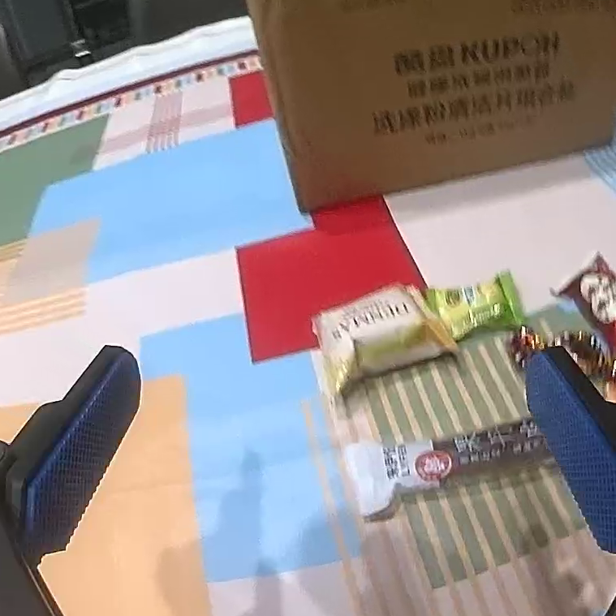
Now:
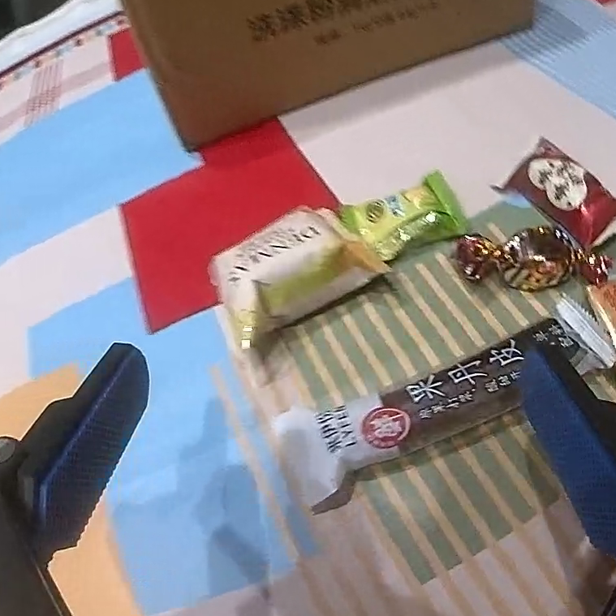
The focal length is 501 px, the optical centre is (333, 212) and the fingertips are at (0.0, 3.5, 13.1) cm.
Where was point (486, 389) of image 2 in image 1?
[512, 450]
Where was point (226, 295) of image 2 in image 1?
[327, 345]
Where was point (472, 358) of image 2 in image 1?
[507, 425]
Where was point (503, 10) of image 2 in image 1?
[588, 128]
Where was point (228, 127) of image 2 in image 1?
[340, 197]
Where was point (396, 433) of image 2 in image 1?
[440, 471]
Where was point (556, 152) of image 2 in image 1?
[606, 270]
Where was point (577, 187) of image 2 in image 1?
out of view
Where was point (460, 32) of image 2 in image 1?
[548, 144]
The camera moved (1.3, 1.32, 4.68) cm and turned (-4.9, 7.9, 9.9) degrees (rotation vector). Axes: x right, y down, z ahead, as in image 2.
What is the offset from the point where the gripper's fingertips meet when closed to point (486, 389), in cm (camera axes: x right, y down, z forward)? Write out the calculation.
In image 1: (512, 450)
Lens distortion: too large to triangulate
Depth by eye: about 13.4 cm
Right of the camera: about 4.4 cm
Down from the camera: about 5.2 cm
From the fingertips = (right, down, depth) - fingertips = (4.4, 5.2, 13.4) - (0.0, 3.5, 13.1) = (4.4, 1.7, 0.3) cm
Between the fingers? maybe
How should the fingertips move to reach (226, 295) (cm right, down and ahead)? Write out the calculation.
In image 1: (327, 345)
Lens distortion: small
Corrected for the turn = (327, 345) rotated by (4.9, -7.9, -9.9) degrees = (278, 306)
Parallax in x = 278 - 226 = 52 px
Pixels from centre = 278 - 333 = -55 px
Depth = (focal length * move right - pixels from centre * move ahead) / parallax = (501 * 1.3 - (-55) * 4.68) / 52 = (651.3 - (-257.4)) / 52 = 908.7 / 52 = 17.5 cm
Right of the camera = (x - centre x) * depth / focal length = (226 - 333) * 17.5 / 501 = -3.7 cm
Down from the camera = (y - centre y) * depth / focal length = (295 - 212) * 17.5 / 501 = 2.9 cm
From the fingertips = (right, down, depth) - fingertips = (-3.7, 2.9, 17.5) - (0.0, 3.5, 13.1) = (-3.7, -0.6, 4.4) cm
Between the fingers? no
